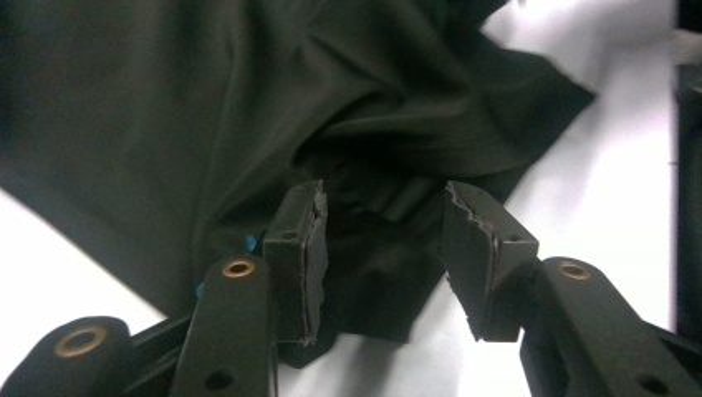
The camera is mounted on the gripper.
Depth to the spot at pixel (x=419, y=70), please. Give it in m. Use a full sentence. Measured from the camera, the spot at pixel (x=419, y=70) is 0.176 metres away.
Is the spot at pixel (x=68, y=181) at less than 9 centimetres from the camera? nope
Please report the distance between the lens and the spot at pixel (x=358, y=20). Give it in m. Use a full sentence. Seen from the camera, the spot at pixel (x=358, y=20) lies at a depth of 0.184 metres.
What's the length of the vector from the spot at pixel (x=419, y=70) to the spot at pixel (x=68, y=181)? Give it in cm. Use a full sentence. The spot at pixel (x=419, y=70) and the spot at pixel (x=68, y=181) are 17.0 centimetres apart.
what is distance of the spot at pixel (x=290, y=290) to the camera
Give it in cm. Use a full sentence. From where the picture was taken, the spot at pixel (x=290, y=290) is about 7.4 centimetres away.
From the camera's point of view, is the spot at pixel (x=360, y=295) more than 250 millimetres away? nope
